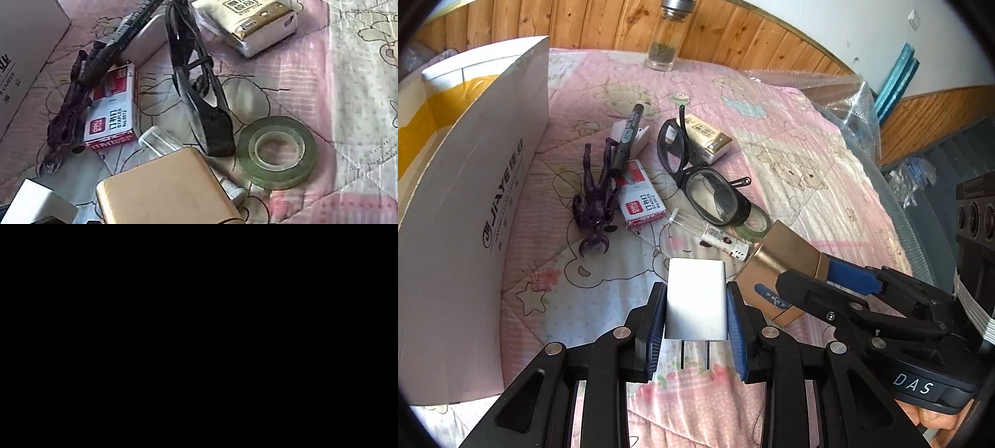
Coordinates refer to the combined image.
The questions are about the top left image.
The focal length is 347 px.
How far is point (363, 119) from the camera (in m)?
0.203
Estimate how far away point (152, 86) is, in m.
0.270
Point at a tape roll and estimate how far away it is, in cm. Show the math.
Location: (275, 153)
Edge pixels: (239, 165), (315, 140)
Size in the image = √((315 − 239)² + (165 − 140)²) = 80 px
True size ≈ 5.0 cm
Distance = focal length × true size ÷ size in the image = 347 × 5.0 ÷ 80 = 21.7 cm
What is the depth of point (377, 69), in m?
0.221
